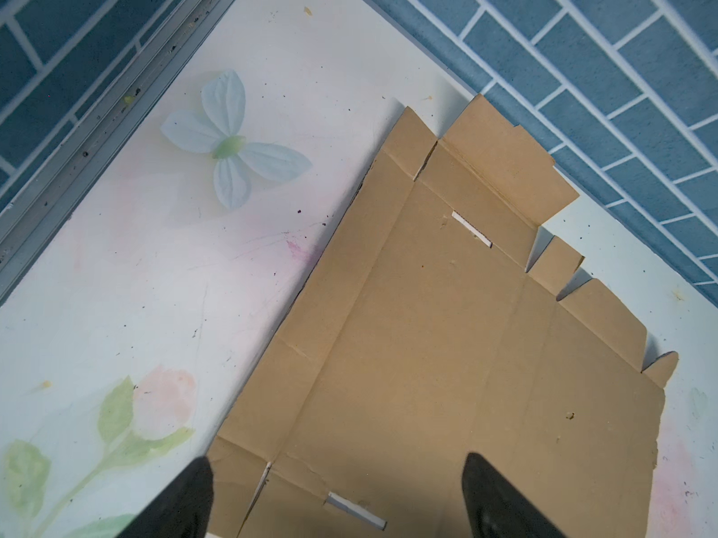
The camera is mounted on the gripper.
Prompt: Estimate the camera's range to the blank at (428, 349).
A. 18.3 in B. 11.2 in
Response: B

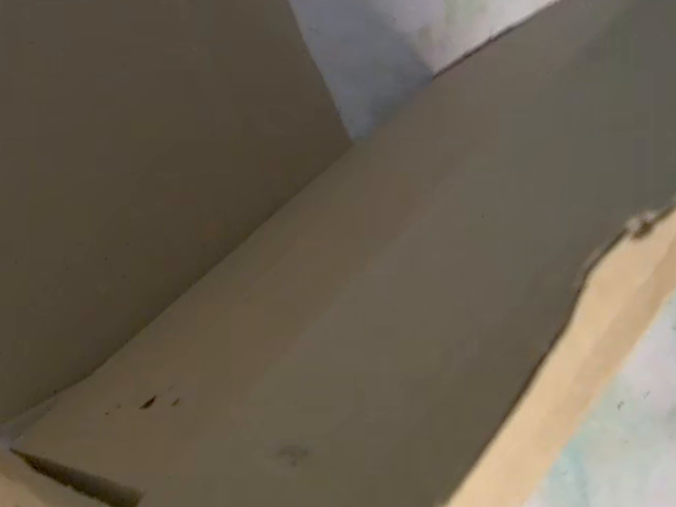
Prompt: Estimate the camera's range to the spot at (645, 391).
A. 11.0 in B. 17.3 in C. 7.0 in D. 4.5 in
Response: B

